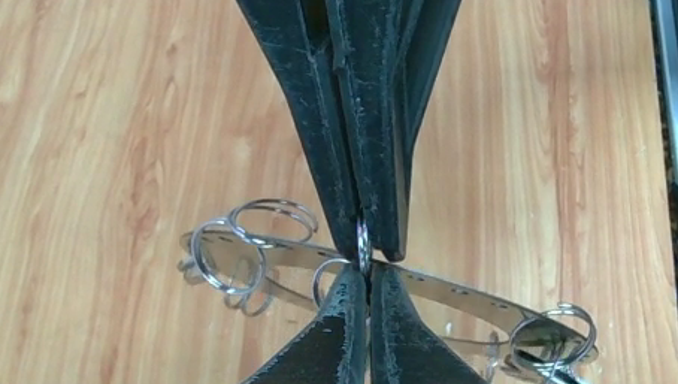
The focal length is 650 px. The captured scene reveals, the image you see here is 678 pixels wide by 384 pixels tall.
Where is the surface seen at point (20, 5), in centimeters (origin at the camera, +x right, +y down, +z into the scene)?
(-28.4, -16.7, 59.5)

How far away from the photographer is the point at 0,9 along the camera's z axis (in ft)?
1.96

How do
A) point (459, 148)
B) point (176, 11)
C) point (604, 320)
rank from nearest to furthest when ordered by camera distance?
point (604, 320)
point (459, 148)
point (176, 11)

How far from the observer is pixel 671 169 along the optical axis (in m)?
0.41

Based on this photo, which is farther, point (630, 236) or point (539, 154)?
point (539, 154)

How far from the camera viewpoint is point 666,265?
386 mm

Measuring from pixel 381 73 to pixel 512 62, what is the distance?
367 mm

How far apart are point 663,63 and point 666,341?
0.19 meters

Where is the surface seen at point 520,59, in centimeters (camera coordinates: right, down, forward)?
(13.2, -9.6, 46.1)

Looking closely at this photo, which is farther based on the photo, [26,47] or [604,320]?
[26,47]

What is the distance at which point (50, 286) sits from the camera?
48.0cm

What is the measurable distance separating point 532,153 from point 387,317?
13.79 inches

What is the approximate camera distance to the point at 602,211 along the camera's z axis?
40.7 cm

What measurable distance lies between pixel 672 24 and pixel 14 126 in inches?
20.34

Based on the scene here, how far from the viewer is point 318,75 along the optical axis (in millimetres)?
124

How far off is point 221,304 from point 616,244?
0.26 m

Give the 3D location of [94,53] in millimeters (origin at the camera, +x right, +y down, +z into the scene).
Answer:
(-203, -116, 554)

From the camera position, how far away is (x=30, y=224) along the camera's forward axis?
50.4 centimetres

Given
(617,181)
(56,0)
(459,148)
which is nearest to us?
(617,181)

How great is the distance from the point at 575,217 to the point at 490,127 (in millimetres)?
86

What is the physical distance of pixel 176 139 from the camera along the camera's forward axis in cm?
50.3

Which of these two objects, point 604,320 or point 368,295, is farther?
point 604,320

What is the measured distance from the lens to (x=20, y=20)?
23.18 inches
